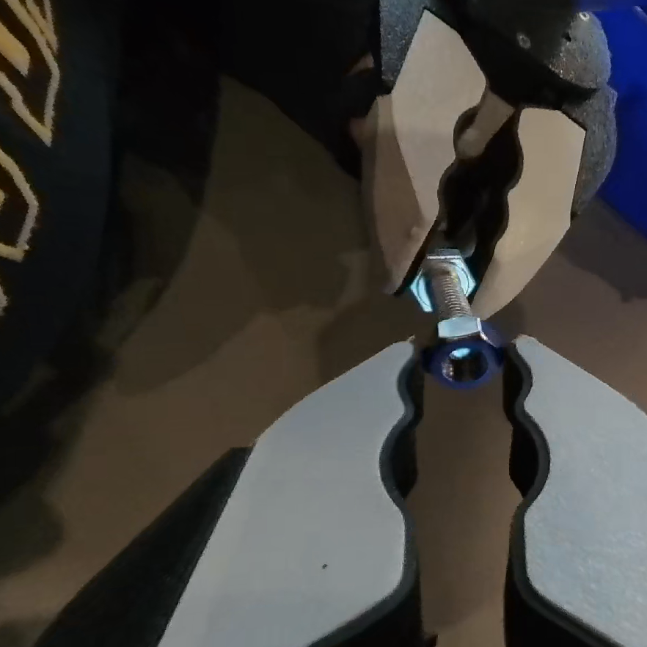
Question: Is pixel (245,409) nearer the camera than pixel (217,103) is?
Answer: Yes

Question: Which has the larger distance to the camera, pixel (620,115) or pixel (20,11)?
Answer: Pixel (620,115)

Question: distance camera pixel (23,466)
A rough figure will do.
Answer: 24 cm

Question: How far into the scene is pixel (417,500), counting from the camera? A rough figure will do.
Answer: 26 cm

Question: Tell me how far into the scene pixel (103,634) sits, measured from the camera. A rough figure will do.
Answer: 7 cm

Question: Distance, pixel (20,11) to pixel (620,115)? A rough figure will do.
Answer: 25 cm

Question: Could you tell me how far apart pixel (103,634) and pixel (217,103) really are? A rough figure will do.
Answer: 28 cm

